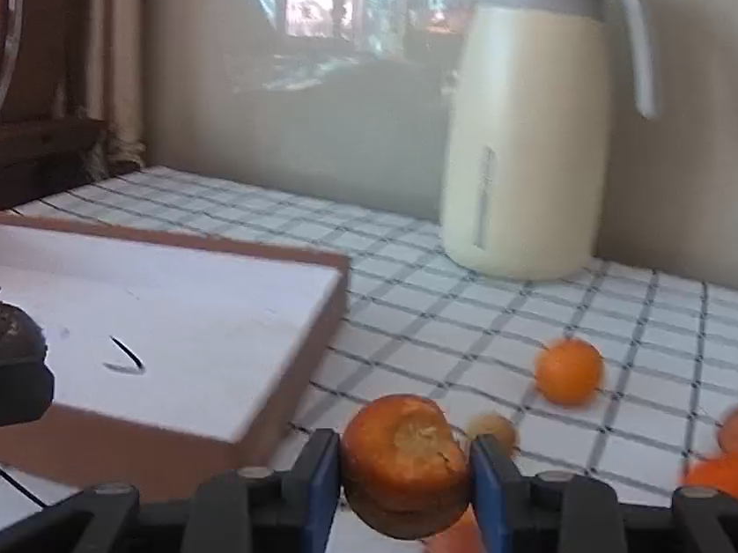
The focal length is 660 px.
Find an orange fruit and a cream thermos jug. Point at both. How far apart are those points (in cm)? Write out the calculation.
Orange fruit: at (571, 364), depth ≈ 35.0 cm
Cream thermos jug: at (532, 121), depth ≈ 47.7 cm
Gap in the image plane ≈ 16.7 cm
Depth gap = 47.7 - 35.0 = 12.7 cm
Distance = √(gap in the image plane² + depth gap²) = √(16.7² + 12.7²) = 21.0 cm
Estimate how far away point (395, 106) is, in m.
0.676
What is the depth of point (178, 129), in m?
0.823
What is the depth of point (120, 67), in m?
0.777
